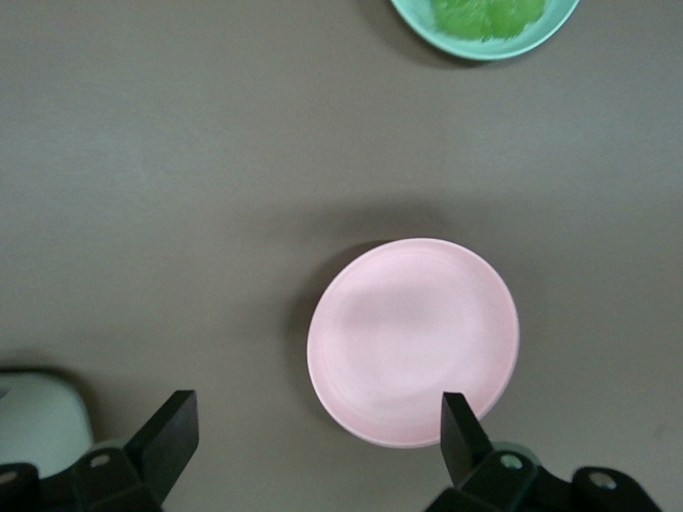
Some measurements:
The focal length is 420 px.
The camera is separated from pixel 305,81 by 35cm.
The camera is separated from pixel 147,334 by 35cm.
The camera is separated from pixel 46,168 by 32cm.
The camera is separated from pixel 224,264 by 36cm.
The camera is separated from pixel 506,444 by 45cm.
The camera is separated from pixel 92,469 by 10cm.
